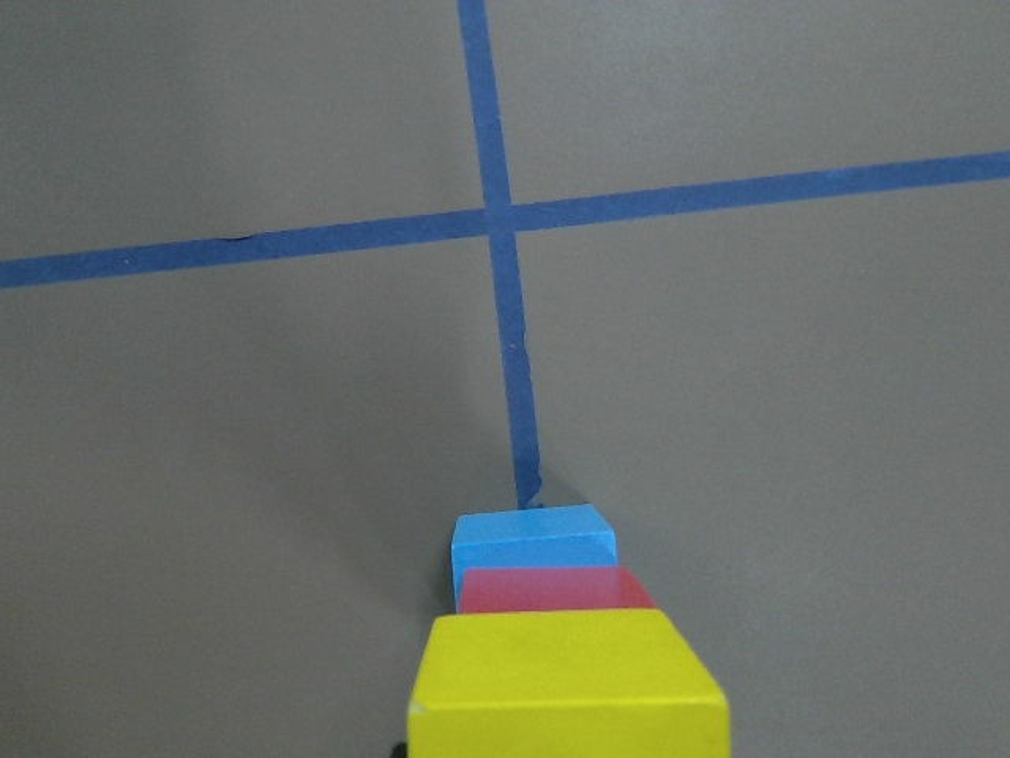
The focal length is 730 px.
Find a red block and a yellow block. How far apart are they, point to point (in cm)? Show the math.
Red block: at (493, 591), depth ≈ 19.7 cm
Yellow block: at (556, 682), depth ≈ 13.1 cm
Offset across the image ≈ 1.3 cm
Depth offset = 19.7 - 13.1 = 6.6 cm
Total distance = sqrt(offset across the image^2 + depth offset^2) = sqrt(1.3^2 + 6.6^2) = 6.7 cm
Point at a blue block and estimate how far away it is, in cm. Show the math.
Pixel: (570, 536)
Edges: (451, 561), (606, 524)
Apparent size = sqrt((606 - 451)^2 + (561 - 524)^2) = 159 px
Real size ≈ 5.0 cm
Depth = focal length * real size / apparent size = 730 * 5.0 / 159 = 23.0 cm
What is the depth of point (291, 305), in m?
0.27
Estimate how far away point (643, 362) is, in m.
0.27
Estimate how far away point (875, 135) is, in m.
0.27
